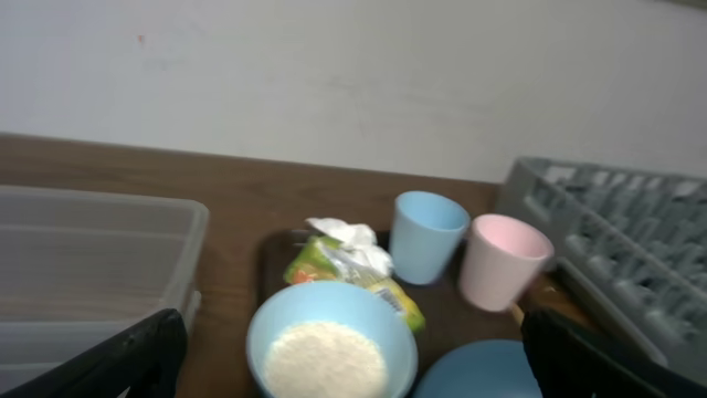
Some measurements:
> From the wrist camera view, is the pink cup @ (494, 275) on the gripper's left side?
A) No
B) Yes
A
> Tell me whether the light blue cup @ (431, 216) sits left of the fingers.
A) Yes
B) No
B
> Checking: how far is the light blue cup @ (431, 216) from my camera right now?
A) 8 inches
B) 58 inches
C) 16 inches
D) 30 inches
C
> What's the depth of the pink cup @ (494, 275) in this frame?
A) 27 inches
B) 14 inches
B
